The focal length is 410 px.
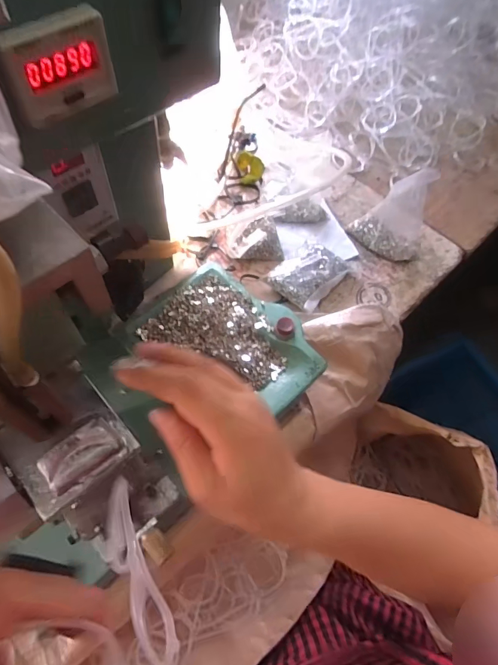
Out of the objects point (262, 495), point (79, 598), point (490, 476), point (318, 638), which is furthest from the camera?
point (490, 476)

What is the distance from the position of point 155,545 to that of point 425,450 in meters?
1.038

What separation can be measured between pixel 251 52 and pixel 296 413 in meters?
0.906

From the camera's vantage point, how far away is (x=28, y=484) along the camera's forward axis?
0.266 meters

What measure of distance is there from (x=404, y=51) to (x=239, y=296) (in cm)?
86.7

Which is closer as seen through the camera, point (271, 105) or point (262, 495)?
point (262, 495)

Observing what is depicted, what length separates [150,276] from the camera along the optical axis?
1.540ft

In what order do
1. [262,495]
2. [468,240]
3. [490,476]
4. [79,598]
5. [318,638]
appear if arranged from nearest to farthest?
[79,598], [262,495], [318,638], [490,476], [468,240]

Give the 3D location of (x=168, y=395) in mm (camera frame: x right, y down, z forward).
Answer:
(-51, 40, 254)

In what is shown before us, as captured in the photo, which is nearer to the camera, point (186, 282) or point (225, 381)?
point (225, 381)

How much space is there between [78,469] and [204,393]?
0.101 m

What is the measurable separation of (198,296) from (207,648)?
0.418 meters

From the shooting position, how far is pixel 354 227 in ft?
2.402

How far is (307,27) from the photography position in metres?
0.904

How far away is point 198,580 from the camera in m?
0.505

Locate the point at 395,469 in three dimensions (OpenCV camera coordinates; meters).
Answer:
(0.447, 0.422, 1.264)

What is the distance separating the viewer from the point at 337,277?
24.89 inches

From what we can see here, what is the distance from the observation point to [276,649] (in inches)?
17.58

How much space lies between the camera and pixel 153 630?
45.2 cm

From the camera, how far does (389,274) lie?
0.707 meters

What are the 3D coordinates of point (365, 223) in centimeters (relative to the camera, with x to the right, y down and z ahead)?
(20.6, -19.3, 73.5)

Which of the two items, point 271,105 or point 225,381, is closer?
point 225,381
